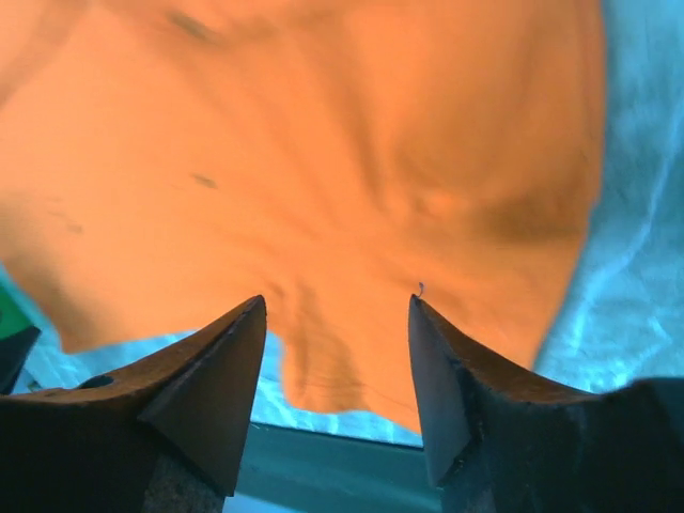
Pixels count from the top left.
How far is the cloth at 321,160 displaced sideways from the gripper fingers? Round it. 1 cm to the left.
Along the approach axis, how far is the cloth at 321,160 ahead of the jaws? Round it. 8 cm.
